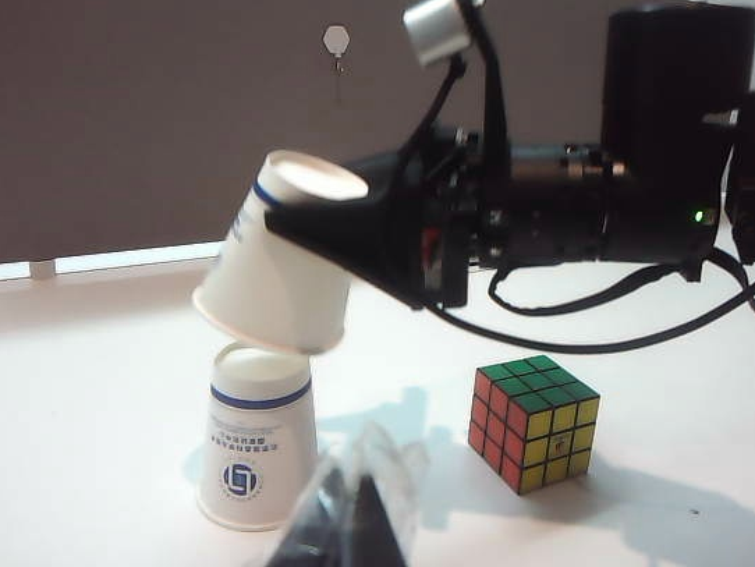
### What's the minimum gripper opening that fits around the puzzle cube @ (531,428), in cm? Tell me briefly.
About 7.6 cm, judging by the image.

